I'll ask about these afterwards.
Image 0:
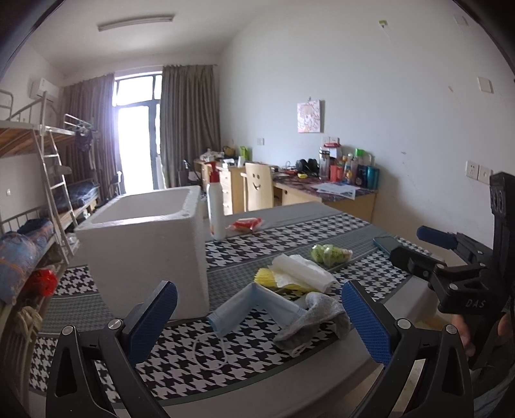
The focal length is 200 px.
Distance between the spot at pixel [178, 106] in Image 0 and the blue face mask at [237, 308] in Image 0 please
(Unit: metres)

3.92

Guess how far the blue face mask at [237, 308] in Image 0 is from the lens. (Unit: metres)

0.25

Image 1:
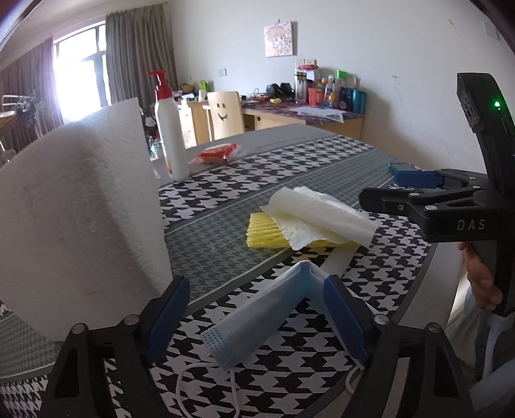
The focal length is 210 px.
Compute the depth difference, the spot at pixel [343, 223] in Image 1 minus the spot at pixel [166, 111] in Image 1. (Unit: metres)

-0.10

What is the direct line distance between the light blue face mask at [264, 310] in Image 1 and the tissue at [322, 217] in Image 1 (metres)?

0.11

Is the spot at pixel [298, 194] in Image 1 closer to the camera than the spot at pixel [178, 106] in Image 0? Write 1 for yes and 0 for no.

1

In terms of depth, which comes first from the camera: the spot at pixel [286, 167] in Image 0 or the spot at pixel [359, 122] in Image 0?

spot at pixel [359, 122] in Image 0

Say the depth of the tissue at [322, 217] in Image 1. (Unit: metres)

0.19

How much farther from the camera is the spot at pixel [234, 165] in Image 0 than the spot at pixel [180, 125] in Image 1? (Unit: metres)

1.71

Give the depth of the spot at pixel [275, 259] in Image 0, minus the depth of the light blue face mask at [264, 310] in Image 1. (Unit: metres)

0.24

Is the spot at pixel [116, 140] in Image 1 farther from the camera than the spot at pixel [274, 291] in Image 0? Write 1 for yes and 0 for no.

0

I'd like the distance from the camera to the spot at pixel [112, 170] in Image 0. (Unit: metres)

2.79

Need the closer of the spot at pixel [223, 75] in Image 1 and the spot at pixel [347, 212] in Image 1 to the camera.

spot at pixel [347, 212] in Image 1

